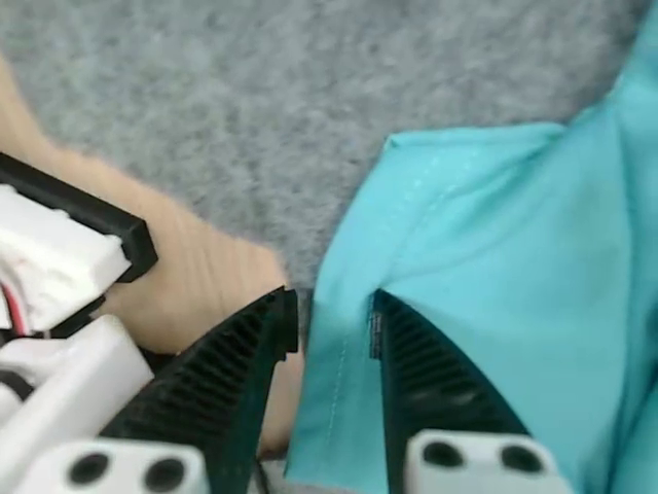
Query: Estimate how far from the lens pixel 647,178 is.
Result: Maybe 8.9 centimeters.
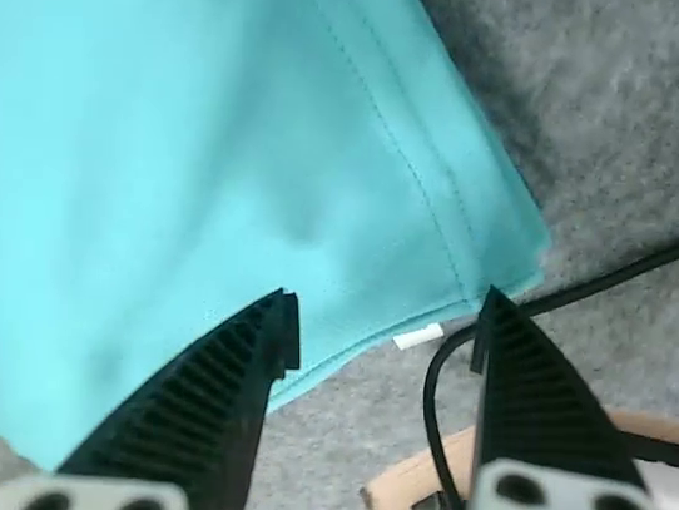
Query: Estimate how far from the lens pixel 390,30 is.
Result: Maybe 12.4 centimeters.
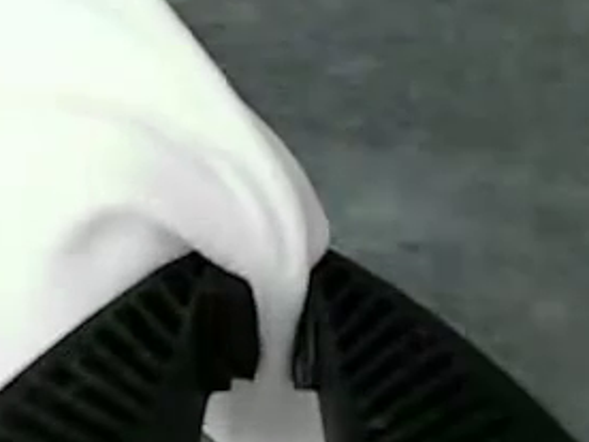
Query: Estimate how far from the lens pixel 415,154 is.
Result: Maybe 31.1 centimeters.
